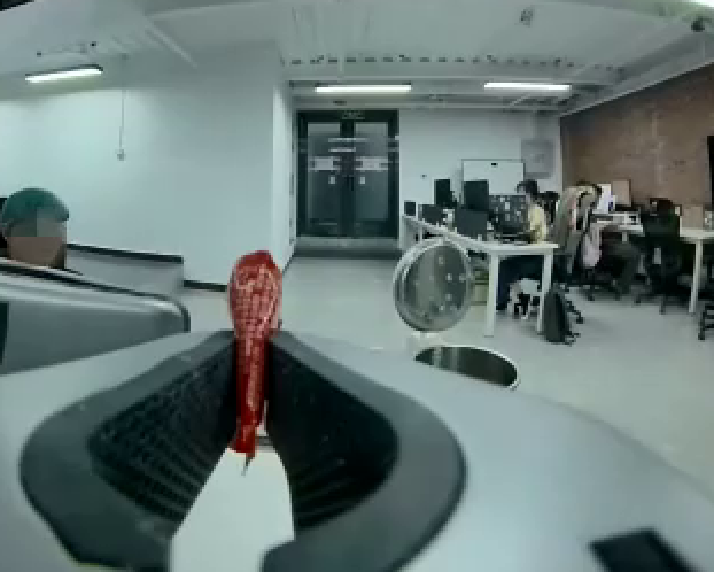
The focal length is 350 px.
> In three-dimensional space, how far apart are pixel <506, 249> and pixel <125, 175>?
406.9 centimeters
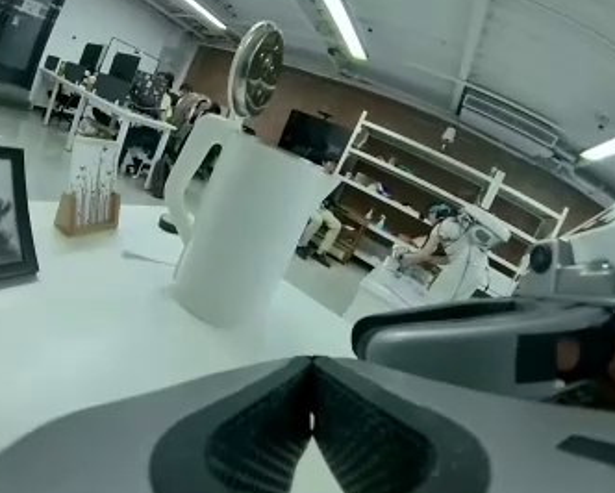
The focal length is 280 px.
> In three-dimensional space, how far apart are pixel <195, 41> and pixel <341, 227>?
462.7 centimeters
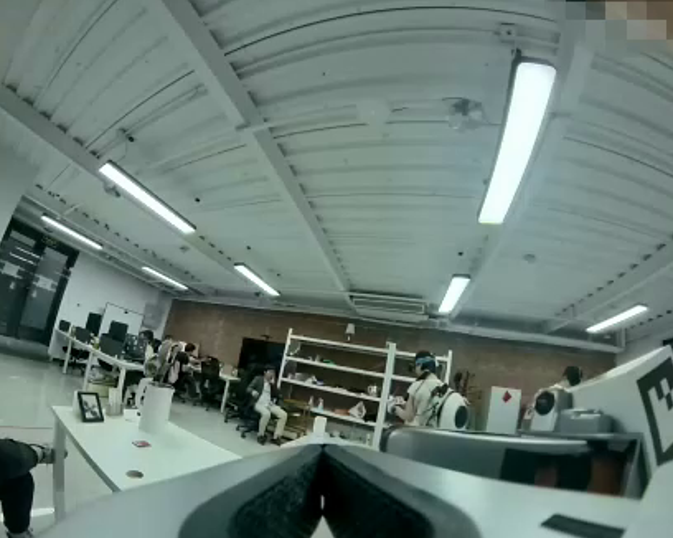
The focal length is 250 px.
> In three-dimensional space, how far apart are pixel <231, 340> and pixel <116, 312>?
284.8 centimeters
